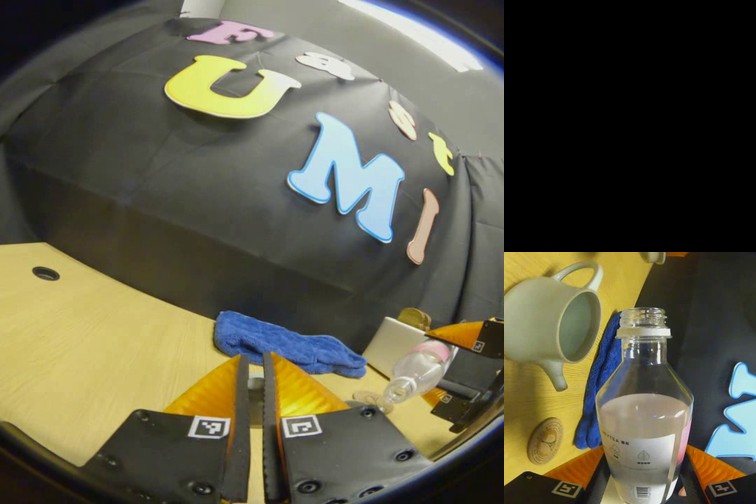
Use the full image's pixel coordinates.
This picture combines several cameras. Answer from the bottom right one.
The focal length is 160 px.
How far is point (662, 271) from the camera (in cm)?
45.5
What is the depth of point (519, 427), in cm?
14.0
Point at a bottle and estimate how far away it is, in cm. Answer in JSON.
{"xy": [643, 413], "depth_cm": 7.9}
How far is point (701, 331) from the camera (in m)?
0.434
